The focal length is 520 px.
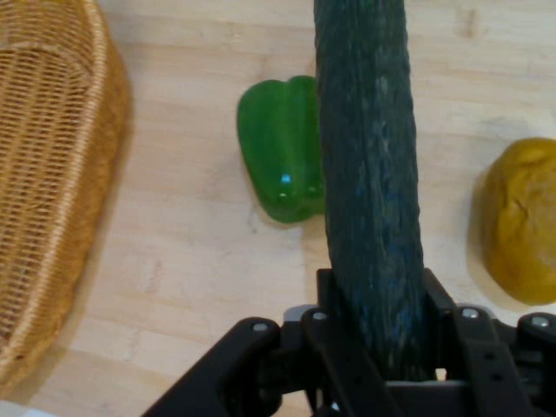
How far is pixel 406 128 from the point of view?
0.503 ft

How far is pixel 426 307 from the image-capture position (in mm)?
148

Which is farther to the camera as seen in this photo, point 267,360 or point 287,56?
point 287,56

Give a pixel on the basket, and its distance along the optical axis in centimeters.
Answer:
[52,174], 40.0 centimeters

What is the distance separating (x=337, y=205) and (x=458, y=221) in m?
0.197

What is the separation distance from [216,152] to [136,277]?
104 millimetres

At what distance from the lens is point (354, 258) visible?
0.148 m

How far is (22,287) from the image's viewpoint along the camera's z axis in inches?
14.76

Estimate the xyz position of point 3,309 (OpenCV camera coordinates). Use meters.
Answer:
(-0.192, 0.071, 0.372)

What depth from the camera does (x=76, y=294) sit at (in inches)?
14.57

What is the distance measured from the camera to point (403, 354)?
0.140 meters

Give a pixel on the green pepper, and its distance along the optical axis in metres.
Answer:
[278, 162], 0.302 metres

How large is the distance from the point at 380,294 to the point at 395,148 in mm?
42

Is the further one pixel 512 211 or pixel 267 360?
pixel 512 211

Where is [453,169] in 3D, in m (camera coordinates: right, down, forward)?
(0.111, -0.024, 0.337)

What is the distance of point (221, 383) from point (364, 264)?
0.055 meters

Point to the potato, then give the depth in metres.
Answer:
(522, 222), 0.276 metres

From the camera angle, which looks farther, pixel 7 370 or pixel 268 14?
pixel 268 14

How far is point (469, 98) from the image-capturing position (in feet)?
1.144

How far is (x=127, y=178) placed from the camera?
0.388 m

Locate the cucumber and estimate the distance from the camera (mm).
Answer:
(369,174), 149 mm
